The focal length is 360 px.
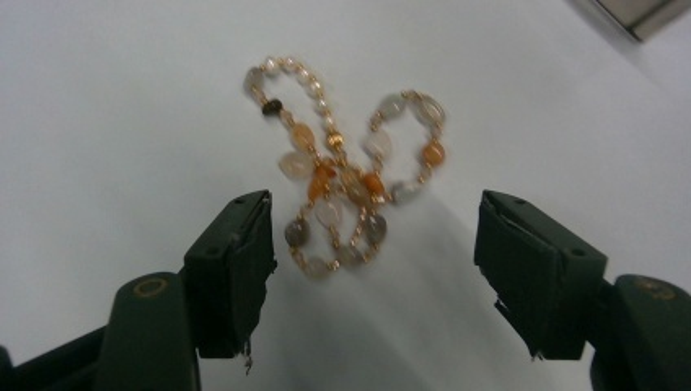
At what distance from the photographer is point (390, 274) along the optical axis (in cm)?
12.4

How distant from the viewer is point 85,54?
0.14m

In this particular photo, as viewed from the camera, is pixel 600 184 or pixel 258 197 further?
pixel 600 184

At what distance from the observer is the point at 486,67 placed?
0.13 meters

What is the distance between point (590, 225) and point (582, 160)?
23mm

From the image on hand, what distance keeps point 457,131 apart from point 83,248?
5.71 inches

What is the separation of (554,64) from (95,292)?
0.19 m

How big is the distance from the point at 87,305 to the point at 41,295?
0.059ft

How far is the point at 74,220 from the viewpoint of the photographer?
0.435ft

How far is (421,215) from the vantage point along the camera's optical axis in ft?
0.41

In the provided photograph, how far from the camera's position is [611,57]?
0.425 ft

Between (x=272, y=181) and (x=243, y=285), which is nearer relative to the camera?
(x=243, y=285)

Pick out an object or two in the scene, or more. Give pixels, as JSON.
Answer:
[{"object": "bracelet", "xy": [347, 180]}]

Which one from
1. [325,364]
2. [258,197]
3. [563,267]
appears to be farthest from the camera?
[325,364]

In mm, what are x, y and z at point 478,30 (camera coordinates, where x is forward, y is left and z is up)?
(133, -50, 62)

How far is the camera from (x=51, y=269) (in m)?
0.13

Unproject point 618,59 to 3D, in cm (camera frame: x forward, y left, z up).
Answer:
(12.9, -10.1, 5.0)

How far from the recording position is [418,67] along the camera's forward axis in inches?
5.23
